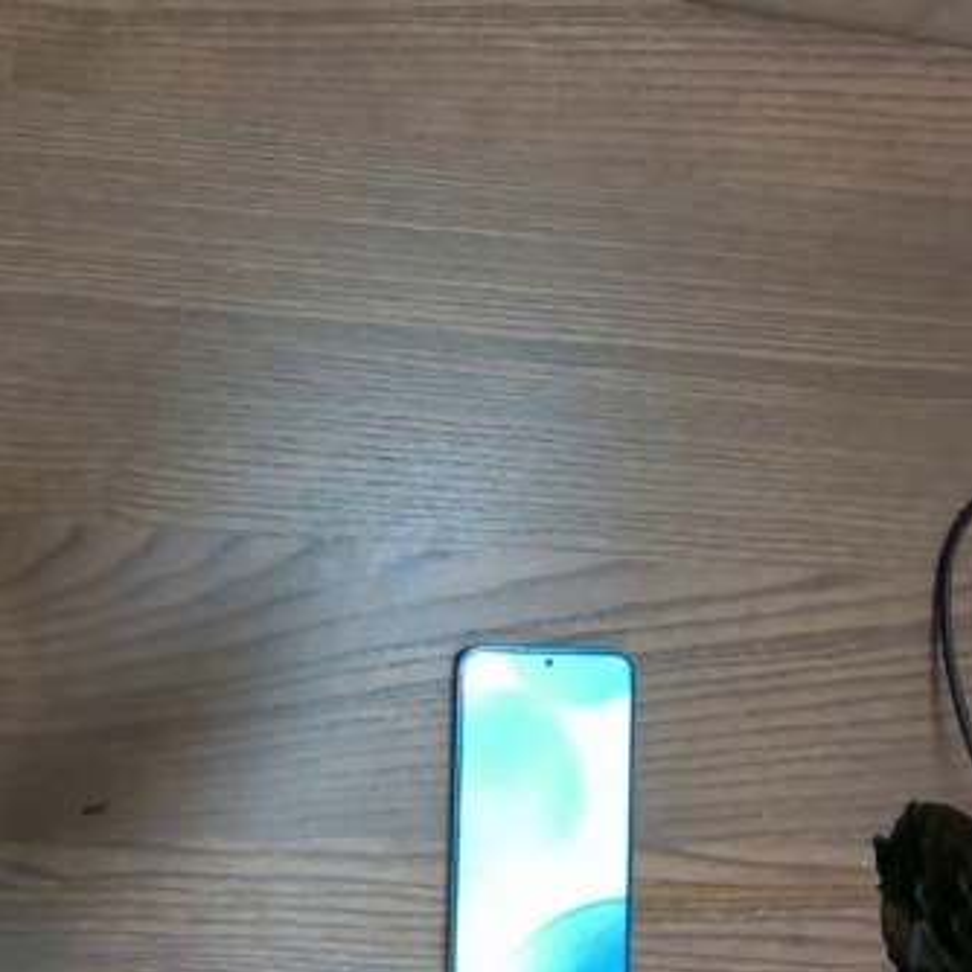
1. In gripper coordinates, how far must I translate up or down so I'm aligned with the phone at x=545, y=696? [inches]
6.3 inches down
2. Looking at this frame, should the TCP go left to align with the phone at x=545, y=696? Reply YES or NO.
NO
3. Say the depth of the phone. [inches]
15.1 inches
